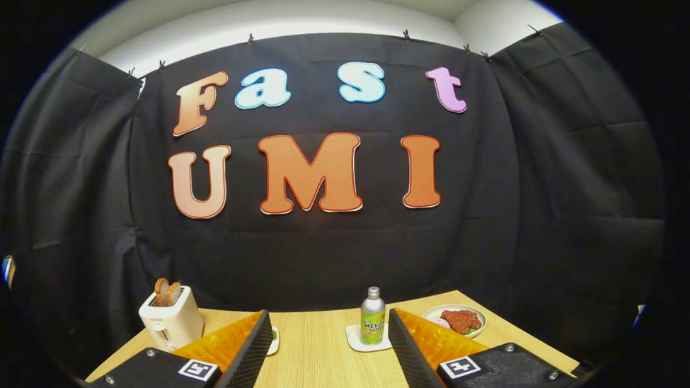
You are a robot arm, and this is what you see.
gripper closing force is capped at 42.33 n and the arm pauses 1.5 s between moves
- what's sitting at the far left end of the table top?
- a white toaster with bread
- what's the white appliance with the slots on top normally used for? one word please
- toasting
- Camera distance of the green bottle at column 371, row 318, in mm? Format: JSON
- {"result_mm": 459}
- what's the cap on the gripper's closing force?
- the closing force is capped at 42.33 n.
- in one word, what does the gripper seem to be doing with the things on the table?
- approaching
